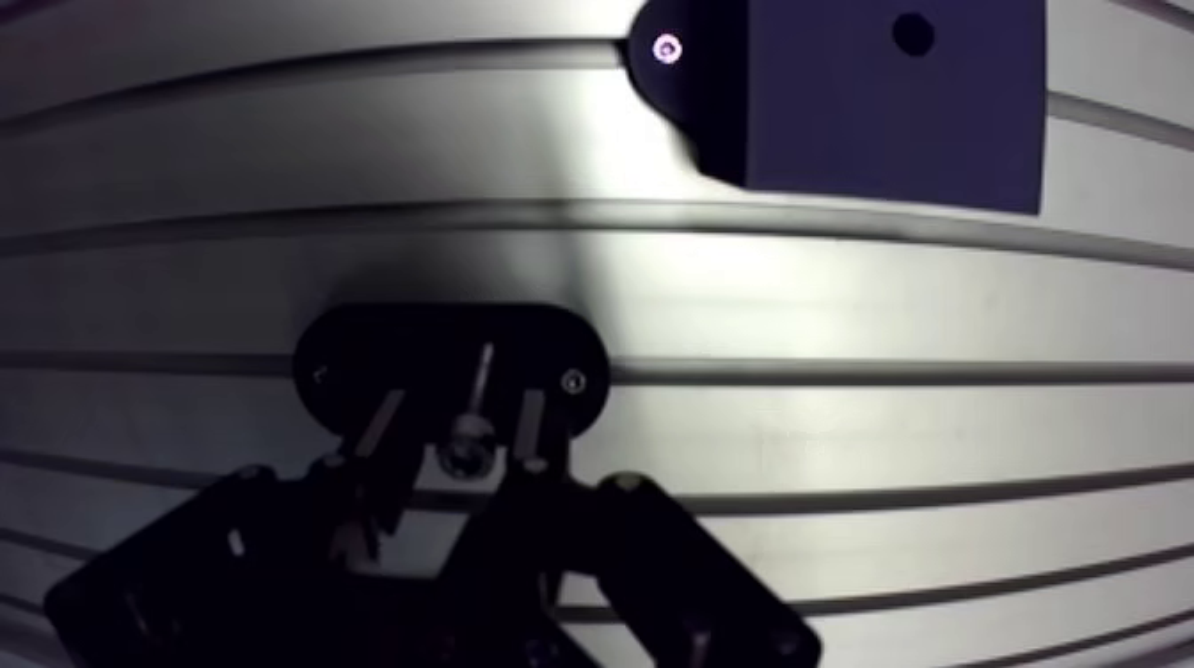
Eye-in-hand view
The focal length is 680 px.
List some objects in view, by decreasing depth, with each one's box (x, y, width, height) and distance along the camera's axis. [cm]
1. black oval plate: [293, 304, 316, 140], 20.9 cm
2. metal bolt: [652, 34, 30, 32], 18.0 cm
3. dark purple box: [631, 0, 416, 213], 12.6 cm

